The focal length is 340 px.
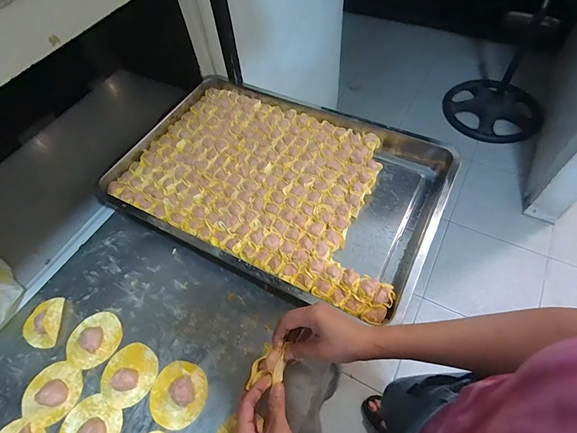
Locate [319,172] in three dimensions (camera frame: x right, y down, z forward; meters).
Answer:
(0.057, -0.082, 0.631)

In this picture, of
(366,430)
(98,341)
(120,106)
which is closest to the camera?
(98,341)

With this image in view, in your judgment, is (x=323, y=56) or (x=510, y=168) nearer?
(x=323, y=56)

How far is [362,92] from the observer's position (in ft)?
6.547

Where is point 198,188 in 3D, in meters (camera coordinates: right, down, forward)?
(-0.166, -0.052, 0.630)

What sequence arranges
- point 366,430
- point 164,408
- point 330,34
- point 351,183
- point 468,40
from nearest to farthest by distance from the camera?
point 164,408 < point 351,183 < point 366,430 < point 330,34 < point 468,40

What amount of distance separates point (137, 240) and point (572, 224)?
5.320ft

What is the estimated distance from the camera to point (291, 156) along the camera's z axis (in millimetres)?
657

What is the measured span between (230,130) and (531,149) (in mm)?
1594

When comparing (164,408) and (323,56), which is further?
(323,56)

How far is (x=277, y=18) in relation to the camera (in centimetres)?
123.0

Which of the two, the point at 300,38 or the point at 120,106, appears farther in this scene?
the point at 300,38

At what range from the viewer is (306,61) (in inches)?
55.73

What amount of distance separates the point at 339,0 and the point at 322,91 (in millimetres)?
354

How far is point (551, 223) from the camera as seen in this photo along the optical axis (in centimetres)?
140.0

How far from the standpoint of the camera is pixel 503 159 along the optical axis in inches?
63.31

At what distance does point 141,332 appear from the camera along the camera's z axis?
0.523 m

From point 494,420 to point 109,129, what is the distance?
0.918 metres

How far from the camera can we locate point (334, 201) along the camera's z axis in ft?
1.939

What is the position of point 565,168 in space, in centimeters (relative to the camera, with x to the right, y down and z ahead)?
(99.3, -17.1, 121.8)

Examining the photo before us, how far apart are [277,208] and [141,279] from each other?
258 millimetres

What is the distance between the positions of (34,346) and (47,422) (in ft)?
0.383

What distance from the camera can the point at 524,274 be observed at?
130.7cm
